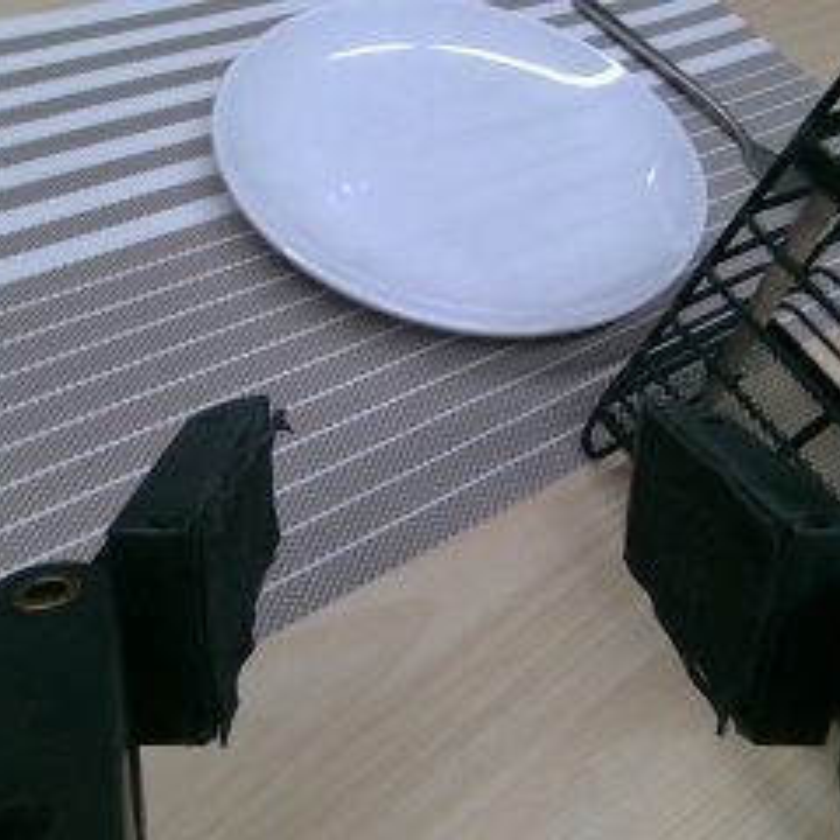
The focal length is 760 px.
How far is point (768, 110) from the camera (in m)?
0.38
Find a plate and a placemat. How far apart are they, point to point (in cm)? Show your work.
Plate: pixel (460, 166), depth ≈ 31.4 cm
Placemat: pixel (85, 302), depth ≈ 25.8 cm
Difference across the image ≈ 14.8 cm
Depth difference = 31.4 − 25.8 = 5.6 cm
Straight-line distance = √(difference across the image² + depth difference²) = √(14.8² + 5.6²) = 15.8 cm
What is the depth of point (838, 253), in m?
0.33
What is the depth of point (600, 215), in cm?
30.8
